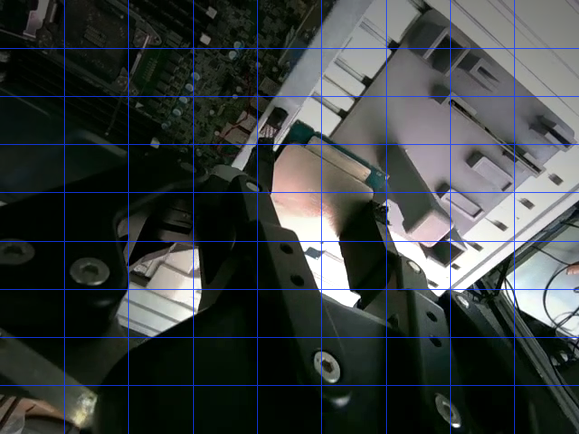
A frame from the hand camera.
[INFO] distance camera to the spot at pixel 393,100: 36.5 centimeters.
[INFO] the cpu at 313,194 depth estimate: 14.5 centimeters.
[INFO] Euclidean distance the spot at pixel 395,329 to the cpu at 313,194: 6.9 centimeters.
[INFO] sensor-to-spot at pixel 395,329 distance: 8.9 centimeters.
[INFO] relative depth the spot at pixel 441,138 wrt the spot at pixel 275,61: 5.5 centimeters.
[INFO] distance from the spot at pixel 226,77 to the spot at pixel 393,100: 16.9 centimeters.
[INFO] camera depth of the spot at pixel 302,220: 15.2 centimeters.
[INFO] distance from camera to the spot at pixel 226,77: 33.9 centimeters.
